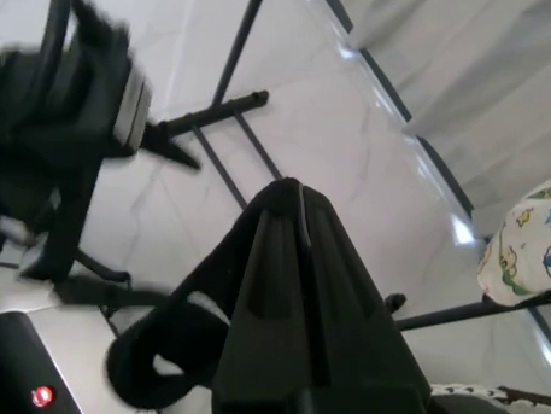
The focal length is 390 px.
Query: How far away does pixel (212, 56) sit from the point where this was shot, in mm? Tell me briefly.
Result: The depth of pixel (212, 56) is 1215 millimetres.
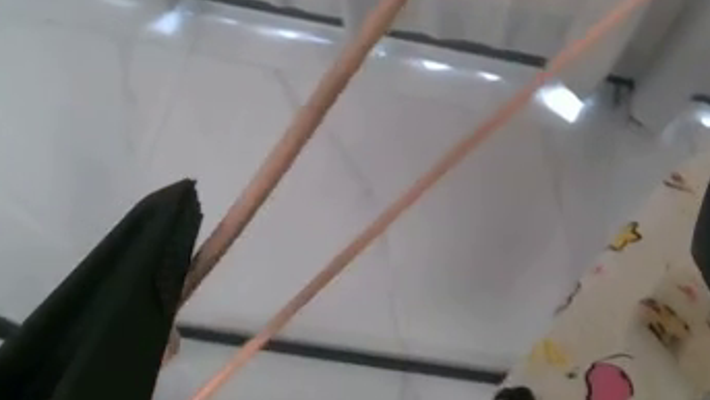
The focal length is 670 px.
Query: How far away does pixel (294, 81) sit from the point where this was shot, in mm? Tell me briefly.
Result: The depth of pixel (294, 81) is 1244 millimetres.
